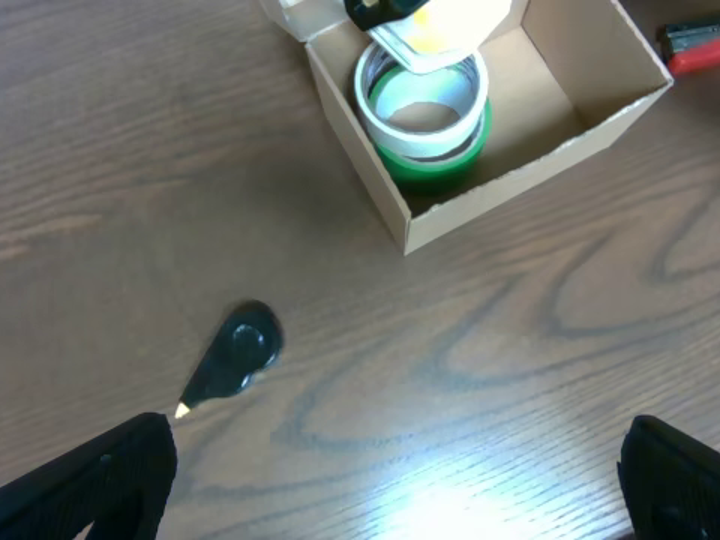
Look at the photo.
Left or right: where is the tape roll located at (452, 87) relative to the jaws?
Right.
how far is the hand from the box located at (581, 77) at the finger tips
Roughly is fine. Say it as you would aloud.
Fourteen inches.
Report the distance the tape roll located at (452, 87) lies ahead of the fingertips along the gripper's heading. Roughly is fine. Say it as you would aloud.
Twelve inches.
In the wrist camera image, does the gripper need to move up or down to point straight at the tape roll located at (452, 87)?
Up.
